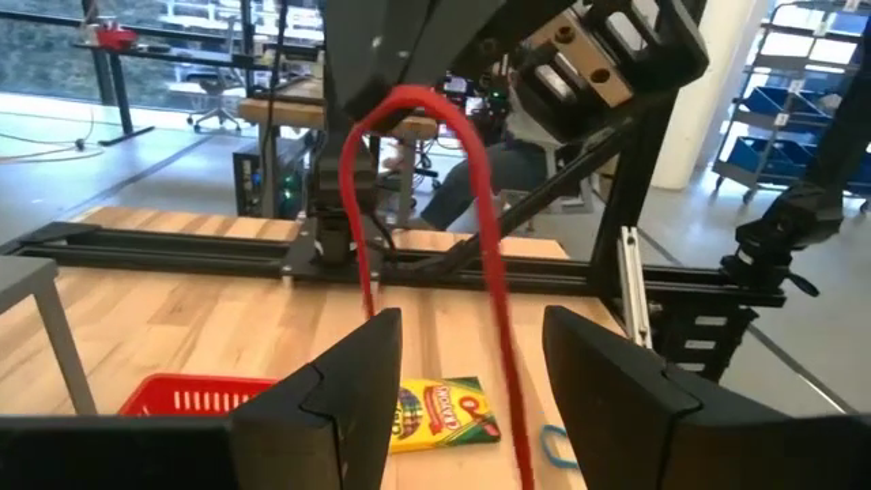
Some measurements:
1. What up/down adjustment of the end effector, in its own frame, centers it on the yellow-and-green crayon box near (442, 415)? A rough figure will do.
down: 8 inches
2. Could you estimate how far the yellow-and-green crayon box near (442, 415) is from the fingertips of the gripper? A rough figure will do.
around 11 inches
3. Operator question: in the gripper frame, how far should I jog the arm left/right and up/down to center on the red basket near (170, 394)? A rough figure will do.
left: 8 inches; down: 6 inches
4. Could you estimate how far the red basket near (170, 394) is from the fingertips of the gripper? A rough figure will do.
around 12 inches
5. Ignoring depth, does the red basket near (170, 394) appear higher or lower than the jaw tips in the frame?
lower
